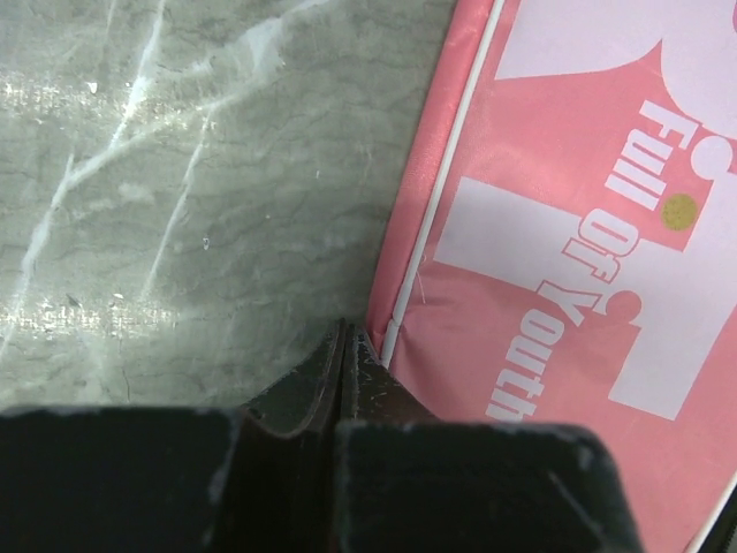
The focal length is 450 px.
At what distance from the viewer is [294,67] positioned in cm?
13.4

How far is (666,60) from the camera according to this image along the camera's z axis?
144mm

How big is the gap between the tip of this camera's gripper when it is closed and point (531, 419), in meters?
0.070

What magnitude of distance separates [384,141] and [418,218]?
0.090 feet

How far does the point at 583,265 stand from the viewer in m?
0.150

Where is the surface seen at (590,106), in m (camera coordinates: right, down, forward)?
(0.072, -0.056, 0.144)

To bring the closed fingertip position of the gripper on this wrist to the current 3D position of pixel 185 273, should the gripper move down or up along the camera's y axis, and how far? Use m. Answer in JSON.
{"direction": "up", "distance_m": 0.019}

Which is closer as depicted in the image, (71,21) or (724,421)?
(71,21)

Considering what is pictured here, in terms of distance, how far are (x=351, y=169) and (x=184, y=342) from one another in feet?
0.248

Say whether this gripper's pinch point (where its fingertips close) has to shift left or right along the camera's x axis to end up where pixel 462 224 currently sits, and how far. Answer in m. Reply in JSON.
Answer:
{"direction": "right", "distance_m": 0.037}

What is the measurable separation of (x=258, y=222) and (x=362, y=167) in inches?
1.48

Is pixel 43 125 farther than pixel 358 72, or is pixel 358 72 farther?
pixel 358 72

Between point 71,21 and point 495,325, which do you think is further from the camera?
point 495,325

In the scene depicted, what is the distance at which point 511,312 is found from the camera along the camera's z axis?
15.1 cm

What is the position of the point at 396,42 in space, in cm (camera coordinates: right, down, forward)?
(0.9, -7.5, 14.2)

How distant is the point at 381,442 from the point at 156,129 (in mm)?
124

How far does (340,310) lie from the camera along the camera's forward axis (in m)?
0.153

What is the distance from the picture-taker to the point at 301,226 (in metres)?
0.144

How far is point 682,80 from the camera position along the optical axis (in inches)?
5.70

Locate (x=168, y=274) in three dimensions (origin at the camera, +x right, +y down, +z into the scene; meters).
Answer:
(-0.060, -0.001, 0.135)

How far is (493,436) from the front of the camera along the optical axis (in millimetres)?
33

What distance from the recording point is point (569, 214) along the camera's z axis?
14.8 centimetres

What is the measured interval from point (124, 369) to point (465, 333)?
10.8 cm

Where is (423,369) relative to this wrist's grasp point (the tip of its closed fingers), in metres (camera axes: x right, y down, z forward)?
(0.025, 0.012, 0.001)

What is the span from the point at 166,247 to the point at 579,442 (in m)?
0.127
